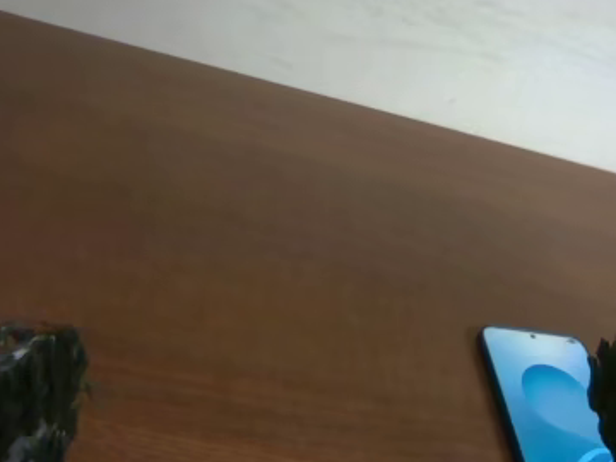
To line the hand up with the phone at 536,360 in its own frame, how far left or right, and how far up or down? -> 11.7 centimeters right, 18.5 centimeters down
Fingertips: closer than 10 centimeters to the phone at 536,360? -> no
